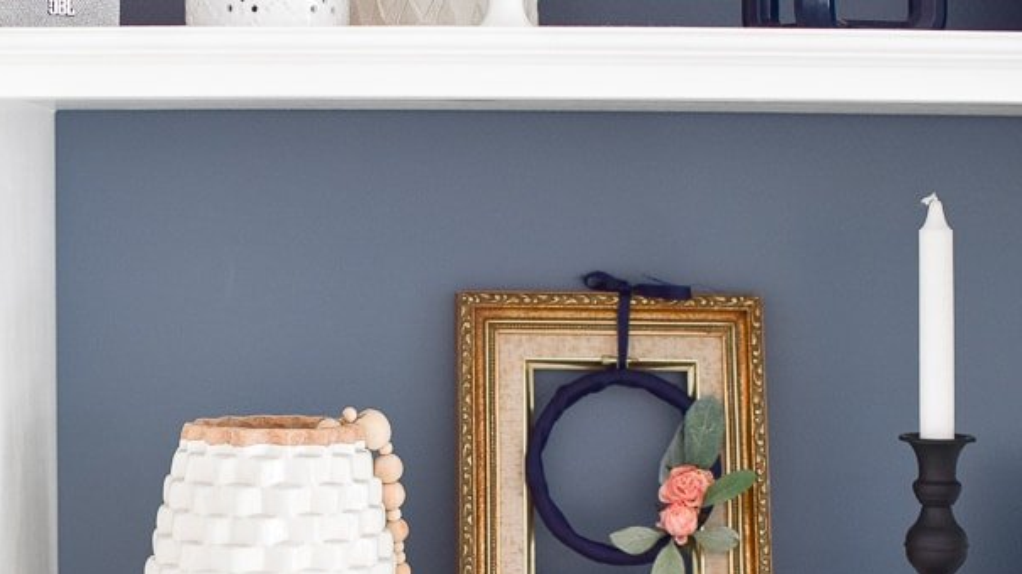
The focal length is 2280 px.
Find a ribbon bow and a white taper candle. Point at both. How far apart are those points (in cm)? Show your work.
Ribbon bow: pixel (627, 301), depth ≈ 164.2 cm
White taper candle: pixel (936, 326), depth ≈ 150.2 cm
Difference across the image ≈ 18.8 cm
Depth difference = 164.2 - 150.2 = 14.0 cm
Straight-line distance = √(difference across the image² + depth difference²) = √(18.8² + 14.0²) = 23.4 cm
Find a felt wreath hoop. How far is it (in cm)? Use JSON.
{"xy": [678, 465], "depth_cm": 162.9}
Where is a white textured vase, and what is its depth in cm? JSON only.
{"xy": [269, 571], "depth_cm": 142.6}
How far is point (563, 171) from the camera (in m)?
1.670
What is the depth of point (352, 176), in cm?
167.2
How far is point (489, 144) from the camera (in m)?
1.671
